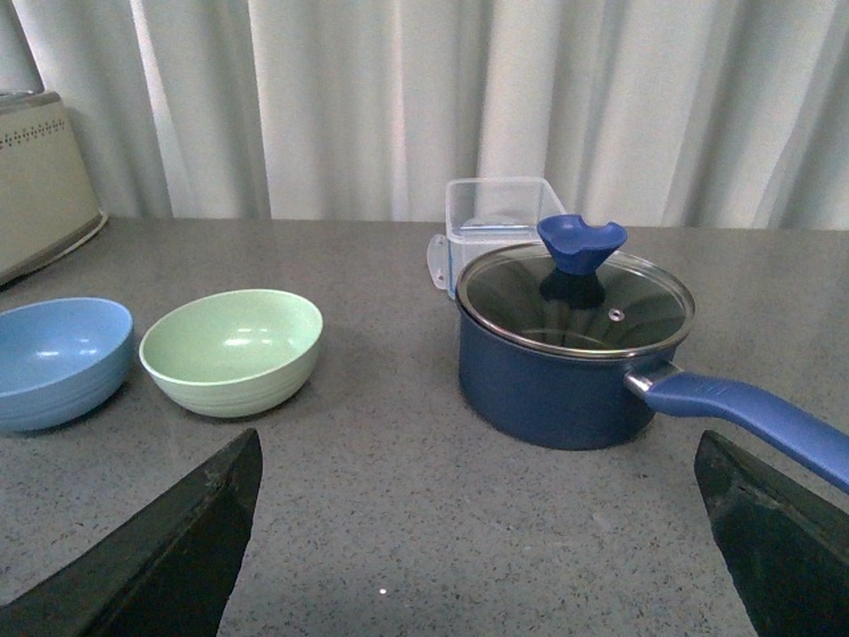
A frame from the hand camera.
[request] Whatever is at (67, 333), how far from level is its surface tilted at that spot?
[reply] 55°
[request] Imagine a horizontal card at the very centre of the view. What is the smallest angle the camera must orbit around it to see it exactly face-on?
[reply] 60°
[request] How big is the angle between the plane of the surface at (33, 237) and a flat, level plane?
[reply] 89°
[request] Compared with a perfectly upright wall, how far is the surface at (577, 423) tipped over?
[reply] 9°
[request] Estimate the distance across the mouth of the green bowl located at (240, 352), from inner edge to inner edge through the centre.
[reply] 126 millimeters
